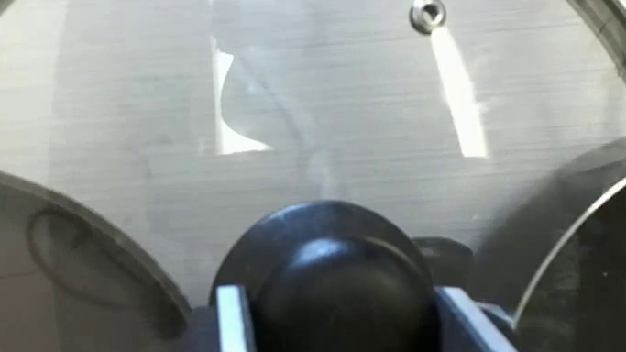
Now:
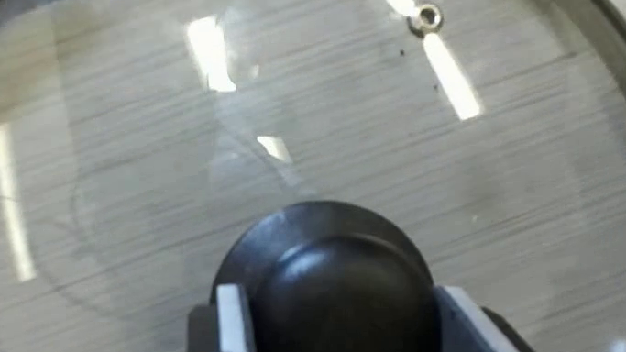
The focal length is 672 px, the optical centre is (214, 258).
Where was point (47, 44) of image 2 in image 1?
out of view
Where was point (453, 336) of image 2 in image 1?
on the gripper
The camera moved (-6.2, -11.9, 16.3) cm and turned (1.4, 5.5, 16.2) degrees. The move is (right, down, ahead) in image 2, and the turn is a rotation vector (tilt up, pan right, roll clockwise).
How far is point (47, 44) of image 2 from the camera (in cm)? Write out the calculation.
In image 1: out of view, so can't triangulate
Depth ≈ 20.3 cm
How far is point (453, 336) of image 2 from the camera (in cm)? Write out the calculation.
In image 1: it moves with the camera, so can't triangulate
Depth ≈ 15.3 cm
